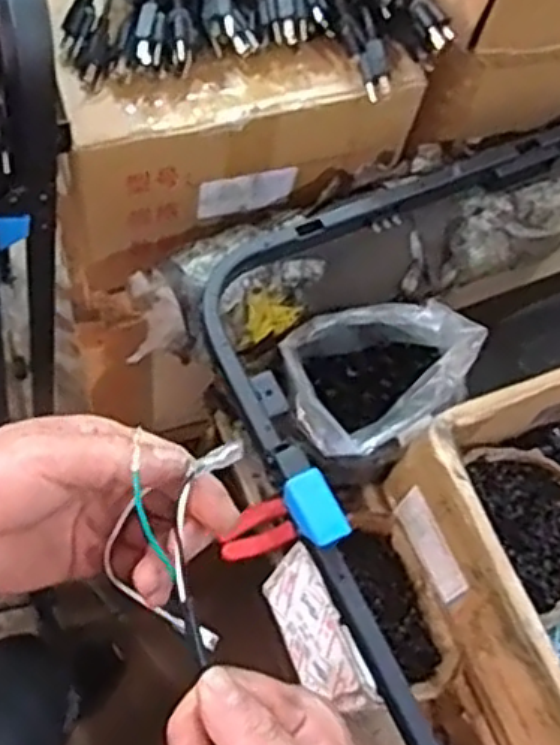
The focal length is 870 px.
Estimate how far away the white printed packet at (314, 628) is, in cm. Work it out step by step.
Edge pixels: (283, 556), (362, 711)
Actual size ≈ 15.9 cm
Size in the image = √((362 - 283)² + (711 - 556)²) = 174 px
Distance from the camera = focal length · actual size / size in the image = 870 · 15.9 / 174 = 79.5 cm
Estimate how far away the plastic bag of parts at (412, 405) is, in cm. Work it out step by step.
Edge pixels: (278, 345), (483, 344)
Actual size ≈ 20.3 cm
Size in the image = √((483 - 278)² + (345 - 344)²) = 205 px
Distance from the camera = focal length · actual size / size in the image = 870 · 20.3 / 205 = 86.2 cm
